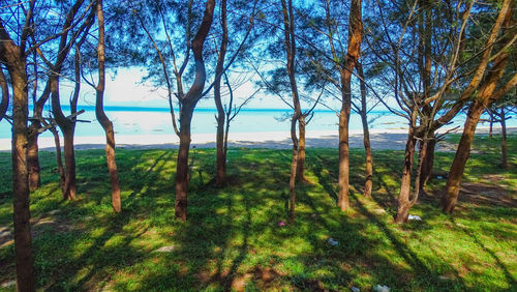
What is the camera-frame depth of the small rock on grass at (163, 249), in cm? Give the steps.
Opposite edges: (155, 250), (174, 248)
Actual span parallel to the image plane ≈ 35.0 cm
Span in the image = √((174 − 155)² + (250 − 248)²) = 19 px
Focal length ≈ 290 px
Distance = focal length × actual span ÷ span in the image = 290 × 35.0 ÷ 19 = 534.2 cm
